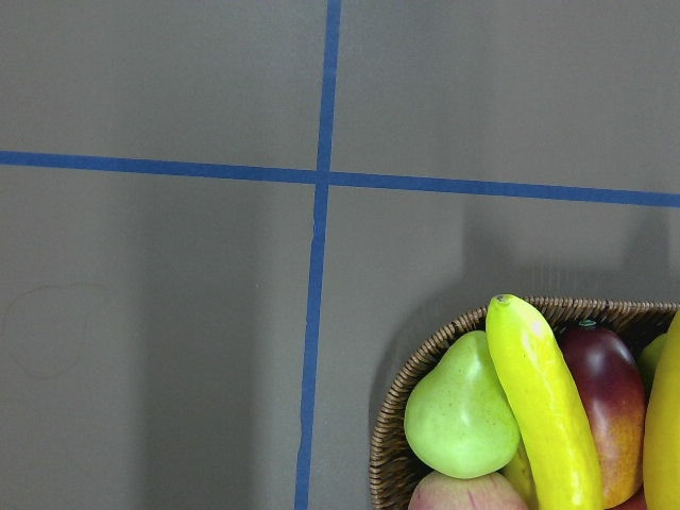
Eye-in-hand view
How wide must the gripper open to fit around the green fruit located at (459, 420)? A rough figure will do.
Approx. 0.07 metres.
